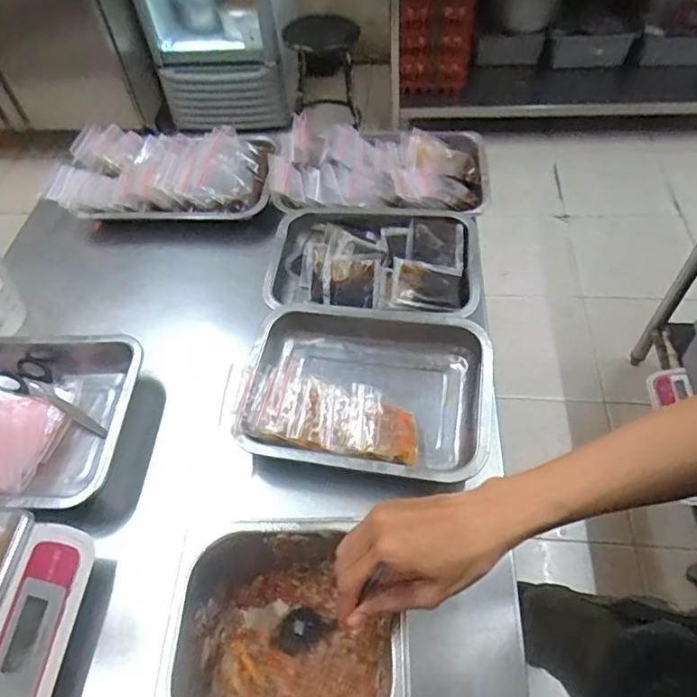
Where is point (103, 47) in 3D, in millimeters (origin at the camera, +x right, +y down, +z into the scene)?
(-836, -1027, 1850)

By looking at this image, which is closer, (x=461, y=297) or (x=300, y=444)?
(x=300, y=444)

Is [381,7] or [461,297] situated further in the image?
[381,7]

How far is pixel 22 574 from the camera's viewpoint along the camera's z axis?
43.8 centimetres

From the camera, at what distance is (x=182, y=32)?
2012 millimetres

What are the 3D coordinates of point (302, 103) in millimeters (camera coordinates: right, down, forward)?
(-172, -923, 2054)

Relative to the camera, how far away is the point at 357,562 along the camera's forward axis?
36.1 centimetres

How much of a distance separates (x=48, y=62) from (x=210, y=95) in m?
0.570

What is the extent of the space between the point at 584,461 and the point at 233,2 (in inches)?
81.53

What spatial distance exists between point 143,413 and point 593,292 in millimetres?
1764

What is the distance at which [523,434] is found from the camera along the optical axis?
1506 mm

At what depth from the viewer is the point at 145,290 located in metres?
0.734

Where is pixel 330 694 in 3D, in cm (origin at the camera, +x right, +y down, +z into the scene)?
(-1.4, 26.9, 42.0)

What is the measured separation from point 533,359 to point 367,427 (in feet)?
3.858

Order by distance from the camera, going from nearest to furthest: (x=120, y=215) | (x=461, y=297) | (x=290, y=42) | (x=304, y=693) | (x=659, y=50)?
(x=304, y=693) < (x=461, y=297) < (x=120, y=215) < (x=290, y=42) < (x=659, y=50)

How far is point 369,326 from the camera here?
627mm

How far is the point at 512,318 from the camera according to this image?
65.25 inches

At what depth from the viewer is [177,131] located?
2.211 m

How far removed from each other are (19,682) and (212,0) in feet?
6.923

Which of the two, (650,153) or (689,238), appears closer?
(689,238)

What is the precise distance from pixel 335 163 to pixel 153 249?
0.283 metres

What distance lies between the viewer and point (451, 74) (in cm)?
202.0

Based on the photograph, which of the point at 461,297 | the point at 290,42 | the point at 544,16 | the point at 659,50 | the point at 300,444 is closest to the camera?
the point at 300,444
